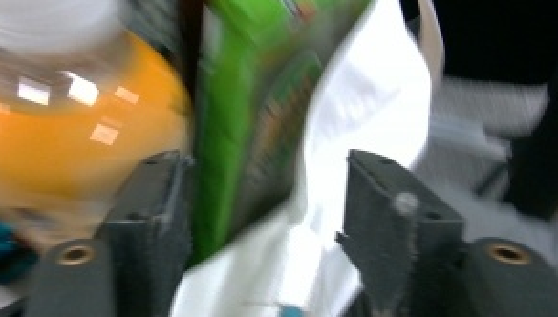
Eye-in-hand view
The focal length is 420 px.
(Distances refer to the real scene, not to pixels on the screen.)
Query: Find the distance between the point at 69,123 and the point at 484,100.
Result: 1419 millimetres
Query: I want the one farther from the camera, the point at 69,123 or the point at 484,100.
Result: The point at 484,100
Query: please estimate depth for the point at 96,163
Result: 93 millimetres
